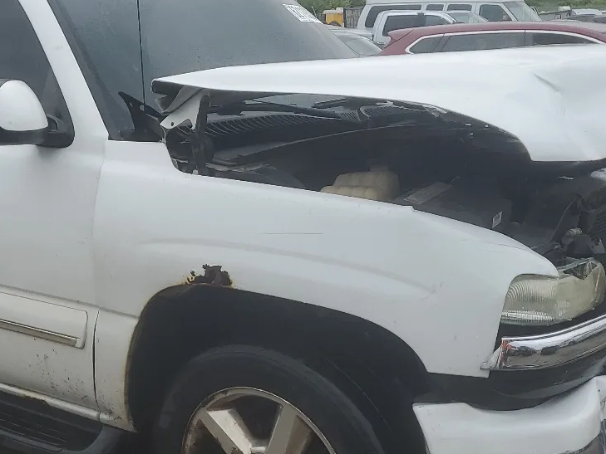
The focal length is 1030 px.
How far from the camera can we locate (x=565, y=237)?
8.94 feet

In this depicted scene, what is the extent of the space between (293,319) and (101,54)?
1136mm

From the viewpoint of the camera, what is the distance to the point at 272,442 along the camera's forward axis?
110 inches

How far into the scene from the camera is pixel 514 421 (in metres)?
2.55

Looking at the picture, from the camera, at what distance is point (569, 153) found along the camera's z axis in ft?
8.11

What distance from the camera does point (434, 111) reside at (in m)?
2.65

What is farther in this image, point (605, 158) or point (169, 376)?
point (169, 376)

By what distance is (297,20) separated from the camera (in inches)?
168

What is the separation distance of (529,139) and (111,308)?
131 centimetres

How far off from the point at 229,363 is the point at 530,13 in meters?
19.3

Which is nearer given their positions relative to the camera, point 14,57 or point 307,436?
point 307,436

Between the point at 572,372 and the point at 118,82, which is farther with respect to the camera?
the point at 118,82

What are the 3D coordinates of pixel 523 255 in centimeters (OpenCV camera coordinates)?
(52, 7, 253)

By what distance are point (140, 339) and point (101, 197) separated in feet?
1.44

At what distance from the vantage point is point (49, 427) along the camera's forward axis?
10.7 ft

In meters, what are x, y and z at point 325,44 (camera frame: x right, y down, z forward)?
(0.09, -0.74, 4.22)

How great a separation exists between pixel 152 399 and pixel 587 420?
1.28 m

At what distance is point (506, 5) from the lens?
21935 millimetres

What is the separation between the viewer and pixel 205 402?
2913 millimetres

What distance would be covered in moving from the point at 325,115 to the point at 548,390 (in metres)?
1.19

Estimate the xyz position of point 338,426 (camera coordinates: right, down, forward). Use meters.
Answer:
(0.09, 0.51, 2.65)
